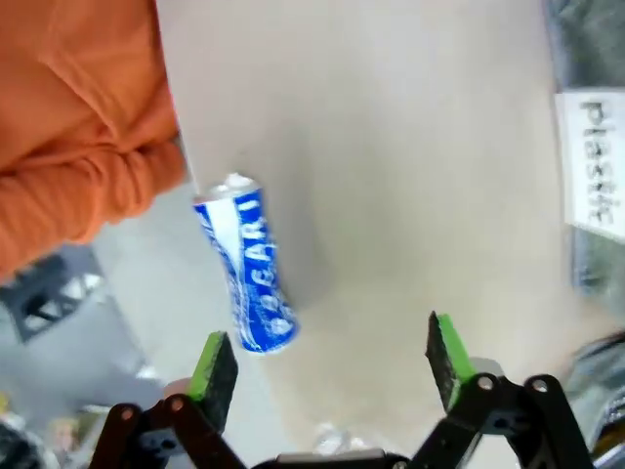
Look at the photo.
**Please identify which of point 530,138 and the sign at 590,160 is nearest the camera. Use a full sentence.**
Of the sign at 590,160 and point 530,138, the one nearer the lens is the sign at 590,160.

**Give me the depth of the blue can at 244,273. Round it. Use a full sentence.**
Relative to the camera, the blue can at 244,273 sits at a depth of 10 inches.

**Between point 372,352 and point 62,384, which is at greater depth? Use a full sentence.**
Measured from the camera, the farther of point 372,352 and point 62,384 is point 62,384.

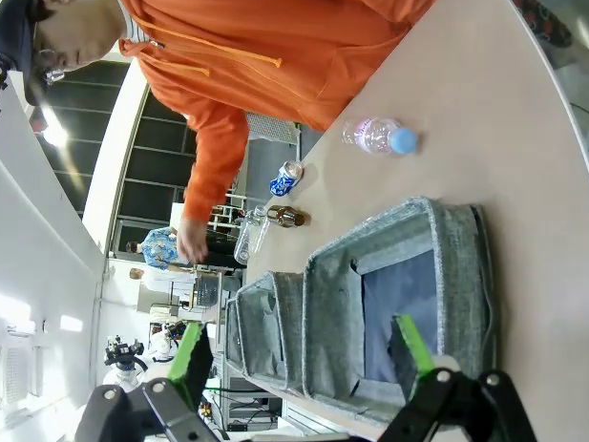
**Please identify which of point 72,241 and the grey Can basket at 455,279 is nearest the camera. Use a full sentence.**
Of the grey Can basket at 455,279 and point 72,241, the one nearer the lens is the grey Can basket at 455,279.

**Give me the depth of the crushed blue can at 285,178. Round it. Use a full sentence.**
Relative to the camera, the crushed blue can at 285,178 sits at a depth of 34 inches.

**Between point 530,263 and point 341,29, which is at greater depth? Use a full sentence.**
Measured from the camera, the farther of point 530,263 and point 341,29 is point 341,29.

